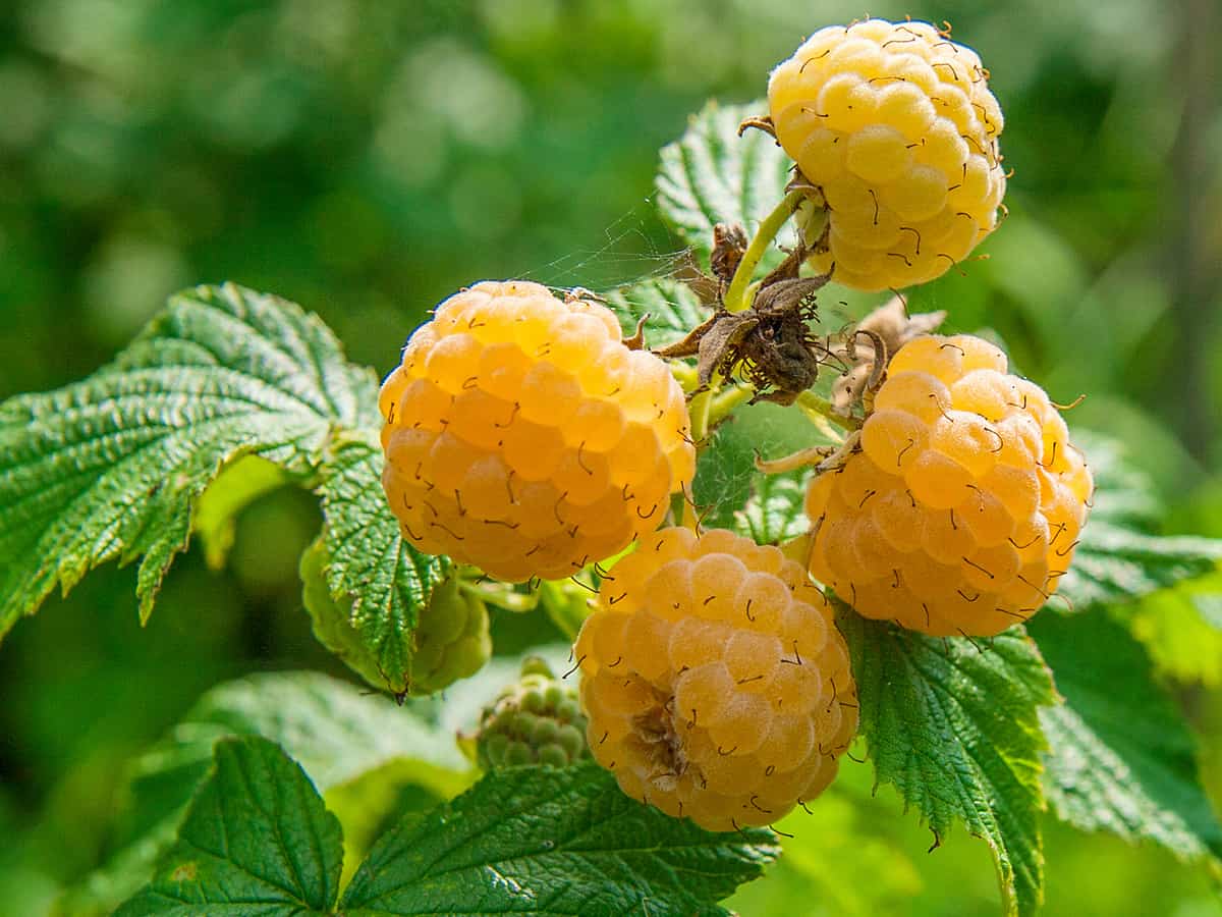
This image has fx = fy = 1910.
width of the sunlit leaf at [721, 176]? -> 1.1 cm.
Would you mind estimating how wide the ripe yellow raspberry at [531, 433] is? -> 2.0 cm.
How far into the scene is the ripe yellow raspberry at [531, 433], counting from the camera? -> 11.6 cm.
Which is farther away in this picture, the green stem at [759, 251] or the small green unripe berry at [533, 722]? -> The small green unripe berry.
